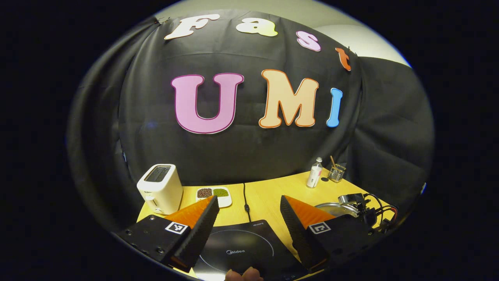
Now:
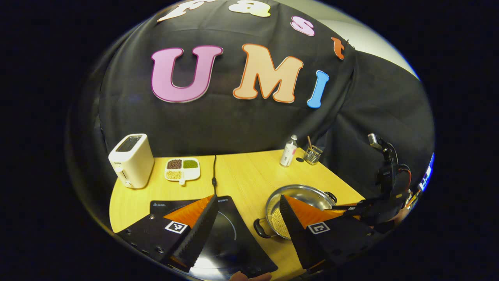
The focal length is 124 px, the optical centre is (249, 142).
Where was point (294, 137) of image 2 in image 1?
[318, 159]
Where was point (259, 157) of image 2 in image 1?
[286, 182]
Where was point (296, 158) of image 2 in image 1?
[321, 178]
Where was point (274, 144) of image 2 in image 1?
[299, 167]
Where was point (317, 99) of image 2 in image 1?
[335, 117]
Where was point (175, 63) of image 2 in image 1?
[197, 92]
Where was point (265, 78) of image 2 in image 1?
[286, 104]
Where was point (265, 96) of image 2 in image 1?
[288, 122]
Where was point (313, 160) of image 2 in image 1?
[337, 178]
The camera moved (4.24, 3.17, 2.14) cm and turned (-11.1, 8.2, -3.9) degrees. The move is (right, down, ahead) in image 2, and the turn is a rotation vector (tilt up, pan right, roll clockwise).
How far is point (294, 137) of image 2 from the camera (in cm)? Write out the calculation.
In image 1: (318, 159)
Lens distortion: too large to triangulate
Depth ≈ 55.6 cm
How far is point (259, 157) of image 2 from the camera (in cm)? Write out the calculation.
In image 1: (286, 182)
Lens distortion: too large to triangulate
Depth ≈ 65.7 cm
